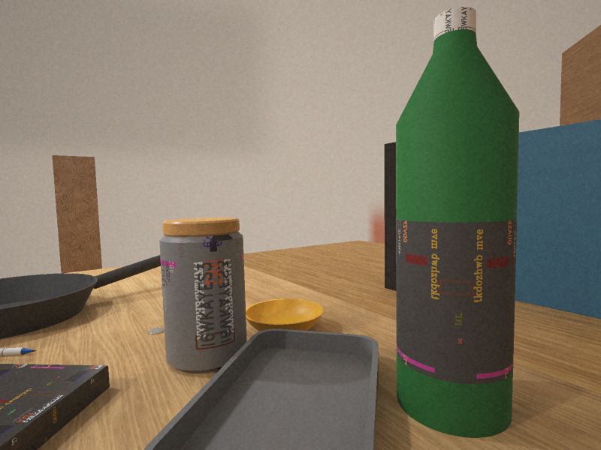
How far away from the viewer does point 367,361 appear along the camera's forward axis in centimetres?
35.9

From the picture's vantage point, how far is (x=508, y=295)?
9.70 inches

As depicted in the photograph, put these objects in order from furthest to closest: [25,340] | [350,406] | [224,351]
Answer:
[25,340], [224,351], [350,406]

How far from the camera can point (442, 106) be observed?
0.779 ft

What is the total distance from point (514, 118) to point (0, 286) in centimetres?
78.6

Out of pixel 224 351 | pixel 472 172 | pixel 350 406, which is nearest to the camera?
pixel 472 172

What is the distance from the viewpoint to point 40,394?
0.276 m

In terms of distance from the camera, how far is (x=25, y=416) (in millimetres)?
248

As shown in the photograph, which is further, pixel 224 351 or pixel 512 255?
pixel 224 351

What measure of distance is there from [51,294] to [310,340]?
1.705 feet

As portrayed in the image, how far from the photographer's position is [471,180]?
234 millimetres

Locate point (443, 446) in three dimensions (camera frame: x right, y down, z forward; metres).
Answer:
(0.099, 0.154, 0.239)

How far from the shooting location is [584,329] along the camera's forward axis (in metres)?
2.080

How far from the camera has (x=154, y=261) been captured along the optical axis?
67.7 centimetres

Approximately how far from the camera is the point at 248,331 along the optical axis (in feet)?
1.503

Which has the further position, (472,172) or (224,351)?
(224,351)

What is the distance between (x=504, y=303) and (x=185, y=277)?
271mm

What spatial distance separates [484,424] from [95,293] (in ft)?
2.209

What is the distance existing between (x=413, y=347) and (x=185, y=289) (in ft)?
0.702

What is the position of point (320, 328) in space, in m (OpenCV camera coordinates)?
(0.027, 0.138, 0.463)

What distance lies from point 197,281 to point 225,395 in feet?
0.348

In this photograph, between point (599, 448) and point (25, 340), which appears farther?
point (25, 340)

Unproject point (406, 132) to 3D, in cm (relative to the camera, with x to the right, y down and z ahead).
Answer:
(8.0, -7.0, 26.0)
